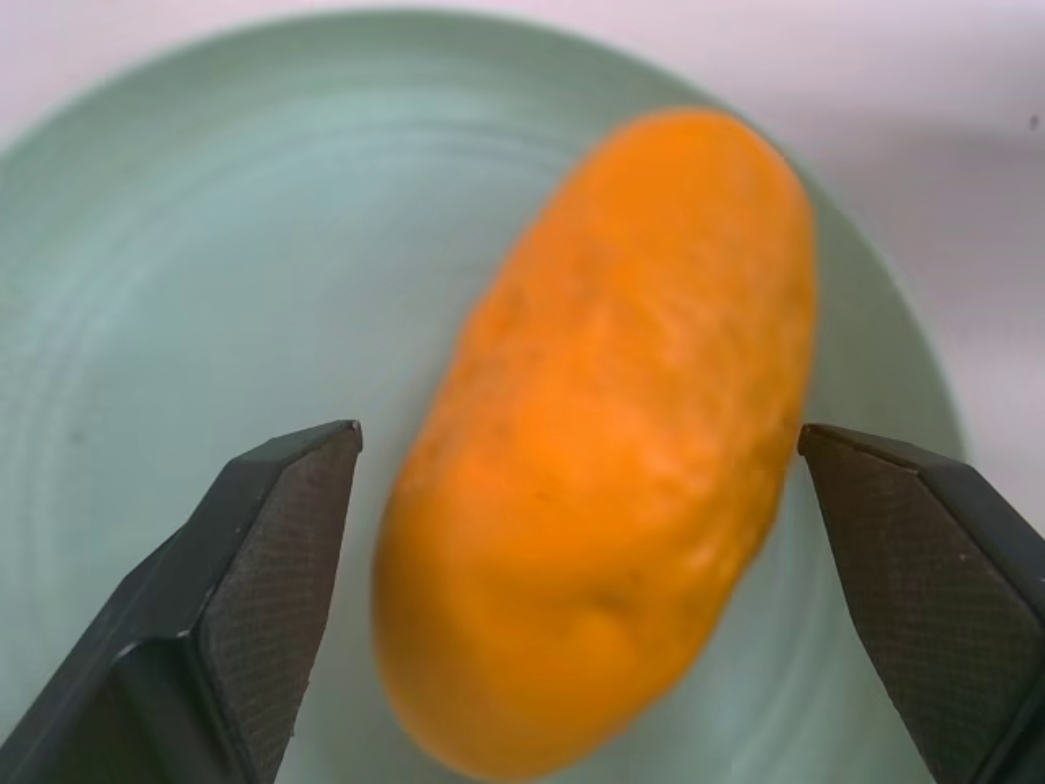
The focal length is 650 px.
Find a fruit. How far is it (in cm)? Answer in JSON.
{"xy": [582, 505], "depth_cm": 7.2}
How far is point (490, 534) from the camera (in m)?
0.07
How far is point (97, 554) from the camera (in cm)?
12.2
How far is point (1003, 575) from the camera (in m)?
0.06
